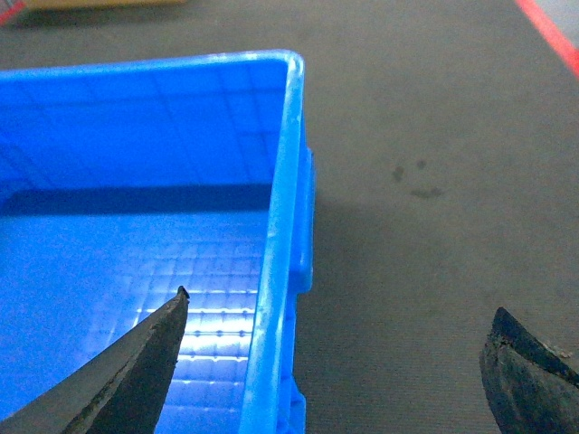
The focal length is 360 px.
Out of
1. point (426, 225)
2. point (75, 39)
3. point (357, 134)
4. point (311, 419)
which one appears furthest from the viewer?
point (75, 39)

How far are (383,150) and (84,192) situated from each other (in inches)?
15.88

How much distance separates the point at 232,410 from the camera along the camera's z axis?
29.5 centimetres

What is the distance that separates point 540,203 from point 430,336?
0.734 ft

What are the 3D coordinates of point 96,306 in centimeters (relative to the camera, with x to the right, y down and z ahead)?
(-20.9, 8.5, 37.8)

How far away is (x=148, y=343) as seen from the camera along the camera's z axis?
0.08 m

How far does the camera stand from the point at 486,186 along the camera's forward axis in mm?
442

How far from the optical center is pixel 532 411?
0.08 meters

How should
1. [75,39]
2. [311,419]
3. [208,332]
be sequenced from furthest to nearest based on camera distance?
[75,39]
[208,332]
[311,419]

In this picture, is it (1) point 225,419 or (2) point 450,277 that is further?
(2) point 450,277

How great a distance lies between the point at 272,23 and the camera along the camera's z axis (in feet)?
2.24

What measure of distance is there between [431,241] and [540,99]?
1.122ft

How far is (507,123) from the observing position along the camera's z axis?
518mm

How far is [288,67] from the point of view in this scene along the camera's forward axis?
0.30 m

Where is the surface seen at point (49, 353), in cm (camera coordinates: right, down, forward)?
(-24.0, 12.5, 35.1)

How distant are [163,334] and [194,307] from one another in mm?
287

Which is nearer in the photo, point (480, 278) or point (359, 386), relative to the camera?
point (359, 386)

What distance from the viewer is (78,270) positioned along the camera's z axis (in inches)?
16.00

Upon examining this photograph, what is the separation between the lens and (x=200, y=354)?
330 millimetres

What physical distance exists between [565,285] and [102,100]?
1.589 feet

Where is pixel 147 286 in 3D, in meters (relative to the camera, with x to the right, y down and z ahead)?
(-0.157, 0.065, 0.384)

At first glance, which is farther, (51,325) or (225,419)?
(51,325)

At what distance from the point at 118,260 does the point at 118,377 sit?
376 millimetres
